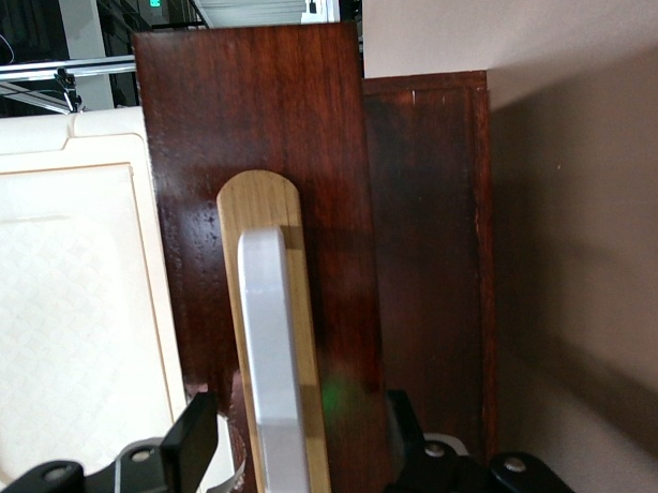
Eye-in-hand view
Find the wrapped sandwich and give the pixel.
I can't spot any wrapped sandwich.
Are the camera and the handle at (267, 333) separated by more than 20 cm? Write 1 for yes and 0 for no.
0
